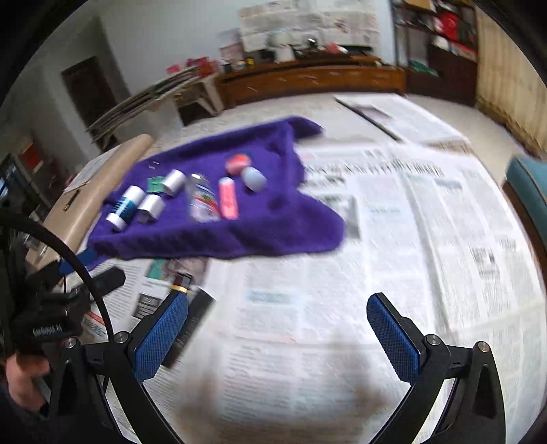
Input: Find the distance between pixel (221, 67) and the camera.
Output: 62.2 inches.
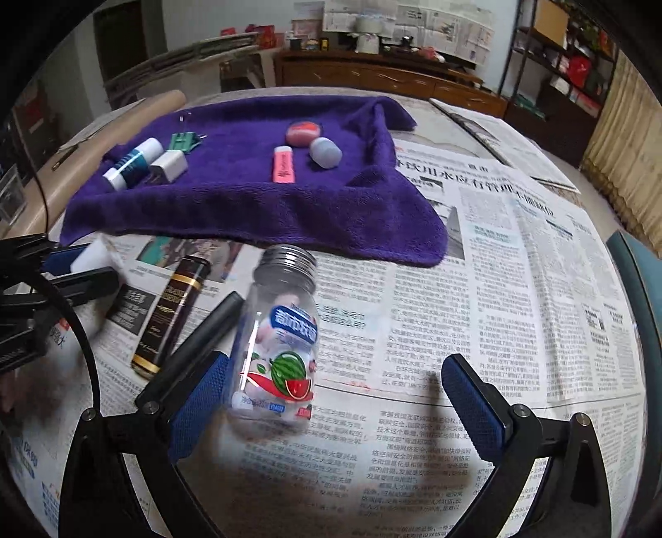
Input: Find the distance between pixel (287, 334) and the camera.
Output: 3.8 inches.
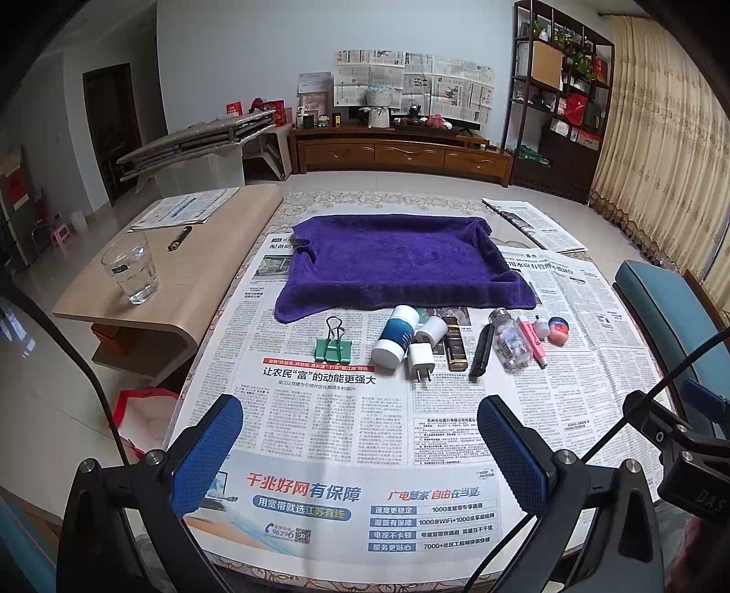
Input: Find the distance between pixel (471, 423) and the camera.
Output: 10.6 inches.
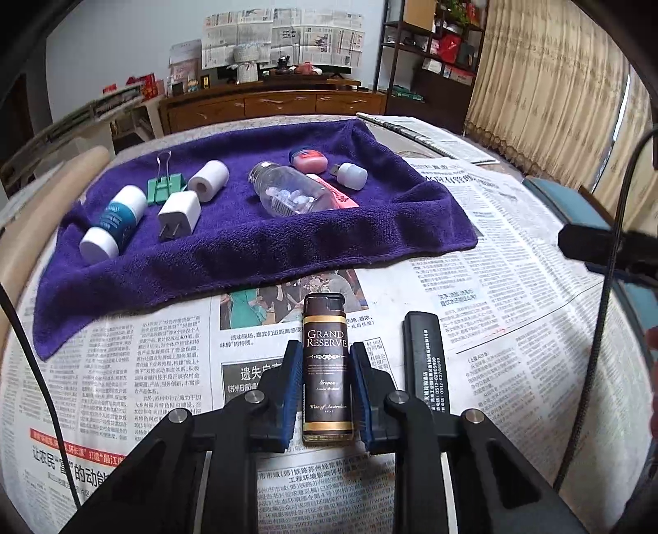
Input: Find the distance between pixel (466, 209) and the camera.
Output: 9.4 inches.
